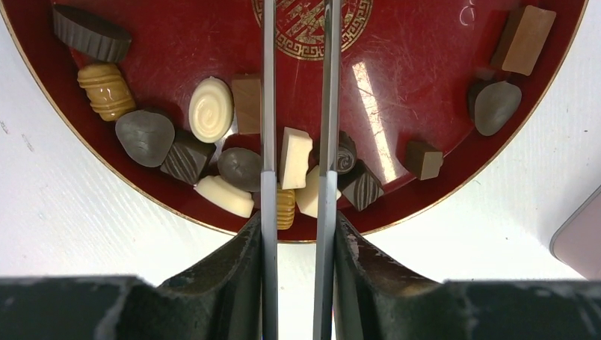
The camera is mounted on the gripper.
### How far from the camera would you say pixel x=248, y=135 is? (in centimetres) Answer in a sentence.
Along the camera's viewing axis, pixel x=248, y=135 is 20.6 centimetres out.

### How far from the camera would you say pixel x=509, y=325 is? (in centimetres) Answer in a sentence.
Along the camera's viewing axis, pixel x=509, y=325 is 3.1 centimetres out.

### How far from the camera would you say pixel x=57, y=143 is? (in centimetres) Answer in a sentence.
Along the camera's viewing axis, pixel x=57, y=143 is 20.2 centimetres out.

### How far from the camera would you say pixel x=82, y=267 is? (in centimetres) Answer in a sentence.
Along the camera's viewing axis, pixel x=82, y=267 is 23.8 centimetres out.

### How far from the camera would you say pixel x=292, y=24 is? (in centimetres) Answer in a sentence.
Along the camera's viewing axis, pixel x=292, y=24 is 18.7 centimetres out.

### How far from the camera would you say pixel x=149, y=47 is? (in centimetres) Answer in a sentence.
Along the camera's viewing axis, pixel x=149, y=47 is 18.6 centimetres out.

